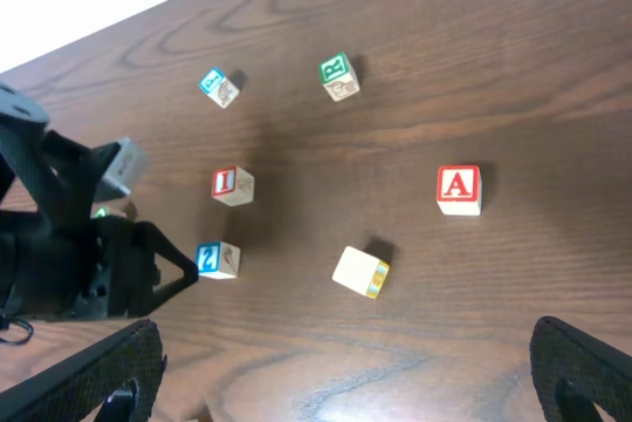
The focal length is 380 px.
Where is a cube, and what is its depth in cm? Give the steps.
Pixel: (361, 271)
Endpoints: (339, 262), (383, 282)
Span in pixels = √((383 − 339)² + (282 − 262)²) = 48 px
Physical span ≈ 3.9 cm
Depth = focal length × physical span / span in pixels = 380 × 3.9 / 48 = 30.9 cm
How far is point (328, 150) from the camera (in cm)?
38.4
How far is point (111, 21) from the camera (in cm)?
66.9
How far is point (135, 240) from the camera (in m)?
0.26
